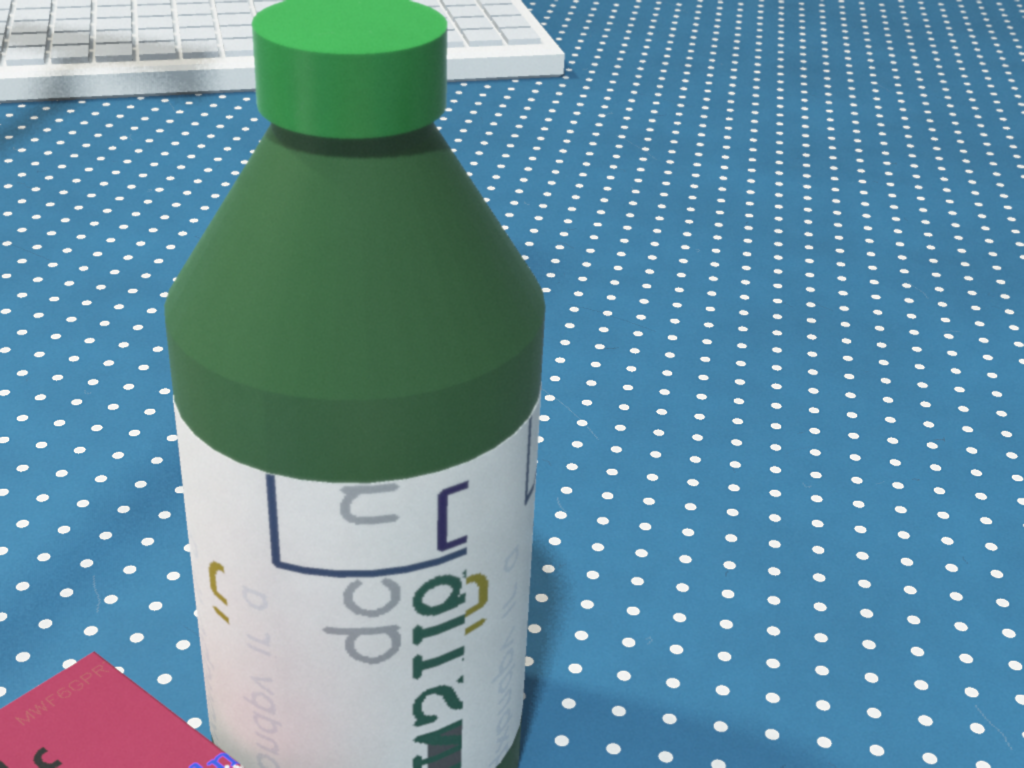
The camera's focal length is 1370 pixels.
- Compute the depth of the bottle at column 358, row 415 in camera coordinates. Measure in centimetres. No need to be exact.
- roughly 21 cm
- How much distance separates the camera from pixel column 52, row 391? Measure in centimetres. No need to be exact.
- roughly 41 cm
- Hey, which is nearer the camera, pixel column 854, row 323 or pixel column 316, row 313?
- pixel column 316, row 313
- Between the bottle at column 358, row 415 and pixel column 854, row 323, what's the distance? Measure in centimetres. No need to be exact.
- roughly 29 cm
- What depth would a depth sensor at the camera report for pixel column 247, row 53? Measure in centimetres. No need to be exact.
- roughly 63 cm
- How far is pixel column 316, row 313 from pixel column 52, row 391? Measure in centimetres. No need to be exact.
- roughly 23 cm
